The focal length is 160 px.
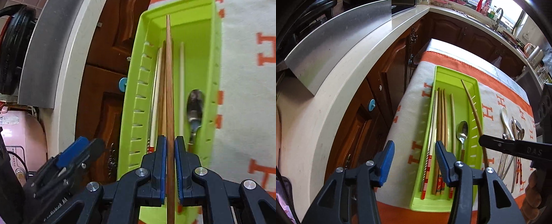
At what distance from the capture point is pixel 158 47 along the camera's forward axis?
23.5 centimetres

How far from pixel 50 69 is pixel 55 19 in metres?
0.113

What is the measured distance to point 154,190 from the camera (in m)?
0.073

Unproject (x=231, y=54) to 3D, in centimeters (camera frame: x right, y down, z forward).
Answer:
(11.0, -6.9, 15.4)

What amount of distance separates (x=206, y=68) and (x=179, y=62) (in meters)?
0.045

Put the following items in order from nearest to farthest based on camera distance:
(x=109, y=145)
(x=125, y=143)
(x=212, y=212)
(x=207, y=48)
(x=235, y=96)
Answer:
(x=212, y=212)
(x=235, y=96)
(x=207, y=48)
(x=125, y=143)
(x=109, y=145)

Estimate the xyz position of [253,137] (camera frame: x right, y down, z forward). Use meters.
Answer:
(0.121, 0.030, 0.133)

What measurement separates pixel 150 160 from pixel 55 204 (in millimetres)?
96

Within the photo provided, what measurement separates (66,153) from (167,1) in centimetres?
29.9

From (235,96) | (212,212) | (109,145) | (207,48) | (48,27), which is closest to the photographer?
(212,212)

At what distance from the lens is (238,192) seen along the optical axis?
0.198 ft

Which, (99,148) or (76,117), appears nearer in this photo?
(99,148)

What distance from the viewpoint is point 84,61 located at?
294 millimetres

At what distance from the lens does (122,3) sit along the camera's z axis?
0.340m

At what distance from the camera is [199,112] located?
0.548 ft

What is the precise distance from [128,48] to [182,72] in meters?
0.241

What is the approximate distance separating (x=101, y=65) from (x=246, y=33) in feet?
0.987

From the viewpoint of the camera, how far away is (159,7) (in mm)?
185

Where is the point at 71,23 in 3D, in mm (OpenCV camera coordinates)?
(-168, -200, 302)

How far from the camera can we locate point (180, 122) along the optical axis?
0.639ft

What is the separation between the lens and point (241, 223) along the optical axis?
49 millimetres

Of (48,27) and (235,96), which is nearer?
(235,96)

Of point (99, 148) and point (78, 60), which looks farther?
point (78, 60)
